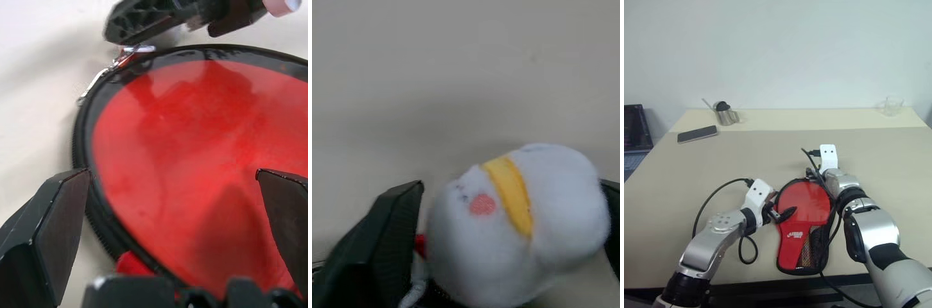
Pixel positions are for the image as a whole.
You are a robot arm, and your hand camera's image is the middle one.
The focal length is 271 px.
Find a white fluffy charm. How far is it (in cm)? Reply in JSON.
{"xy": [515, 221], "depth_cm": 7.6}
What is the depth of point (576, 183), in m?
0.080
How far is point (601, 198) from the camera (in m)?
0.082
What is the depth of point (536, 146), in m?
0.098
